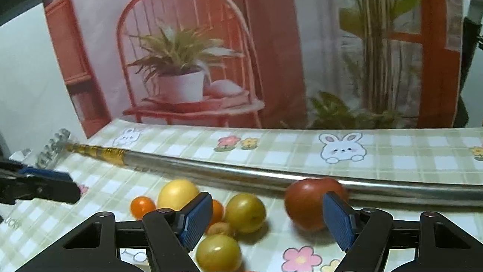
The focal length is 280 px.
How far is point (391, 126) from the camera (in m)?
0.662
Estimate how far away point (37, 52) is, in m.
0.988
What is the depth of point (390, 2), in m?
0.521
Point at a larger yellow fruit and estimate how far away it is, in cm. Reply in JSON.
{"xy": [244, 211], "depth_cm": 30.1}
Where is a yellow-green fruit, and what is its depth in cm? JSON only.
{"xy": [219, 252], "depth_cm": 25.6}
